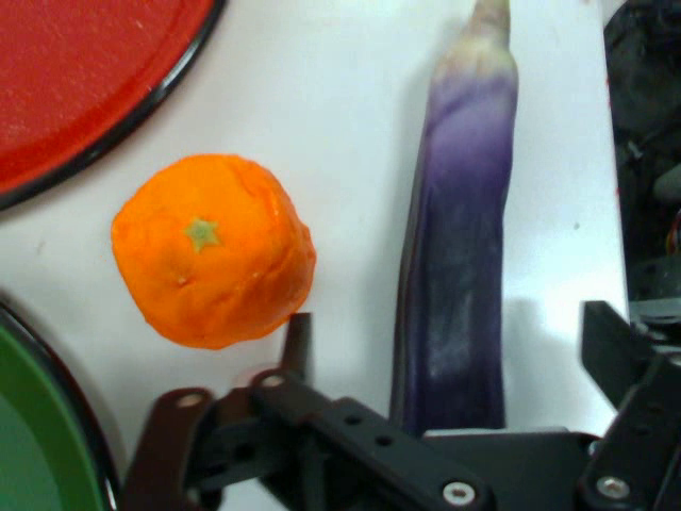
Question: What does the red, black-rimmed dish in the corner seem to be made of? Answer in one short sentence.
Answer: It seems to be made of enamel-coated metal.

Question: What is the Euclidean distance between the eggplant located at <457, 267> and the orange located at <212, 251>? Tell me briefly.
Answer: About 80 mm.

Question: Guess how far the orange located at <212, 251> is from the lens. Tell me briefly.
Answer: It's about 189 mm away.

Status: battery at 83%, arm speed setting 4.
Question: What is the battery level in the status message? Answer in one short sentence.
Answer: The battery is at 83%.

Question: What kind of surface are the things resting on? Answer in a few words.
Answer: A smooth white tabletop

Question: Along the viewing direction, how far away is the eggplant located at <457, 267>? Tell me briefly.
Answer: It's roughly 214 mm from the lens.

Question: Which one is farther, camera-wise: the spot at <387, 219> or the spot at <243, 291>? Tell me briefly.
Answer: The spot at <387, 219>, I'd say.

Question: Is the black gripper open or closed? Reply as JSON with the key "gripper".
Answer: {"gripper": "open"}

